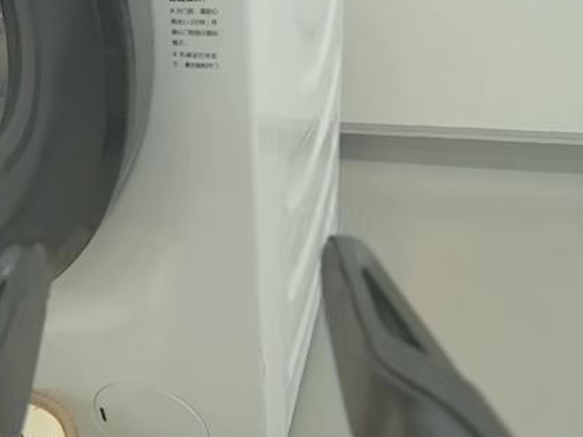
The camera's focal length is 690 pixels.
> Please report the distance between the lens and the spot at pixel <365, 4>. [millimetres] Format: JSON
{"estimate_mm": 1036}
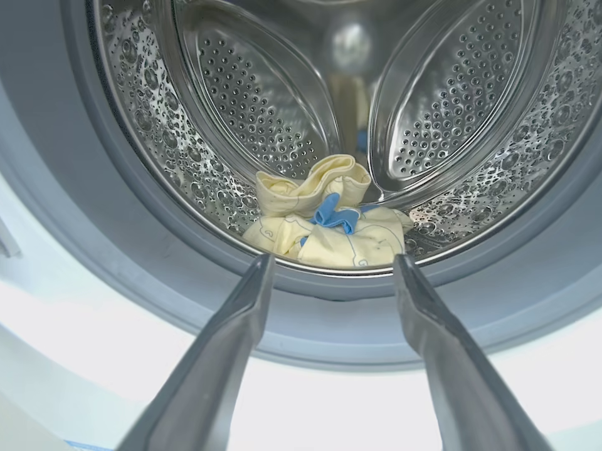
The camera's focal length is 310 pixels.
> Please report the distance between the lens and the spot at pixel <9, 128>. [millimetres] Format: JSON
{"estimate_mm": 136}
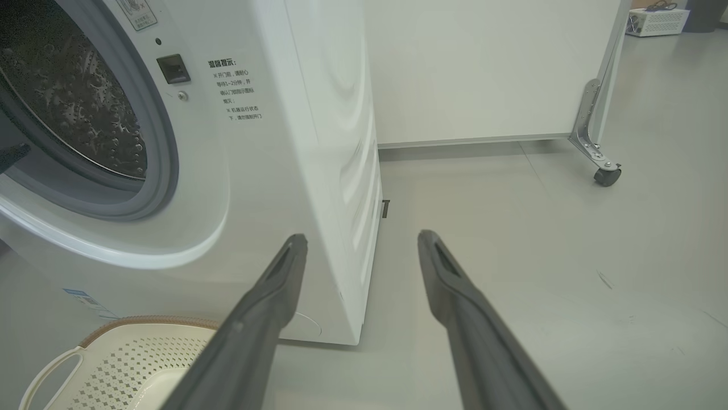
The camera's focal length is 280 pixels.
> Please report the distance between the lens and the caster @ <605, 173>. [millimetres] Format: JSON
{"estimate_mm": 738}
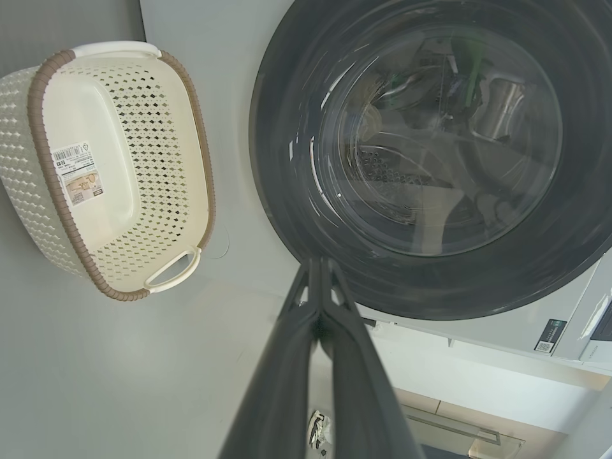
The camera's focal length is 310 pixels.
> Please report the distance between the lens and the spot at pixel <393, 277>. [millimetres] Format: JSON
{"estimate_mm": 474}
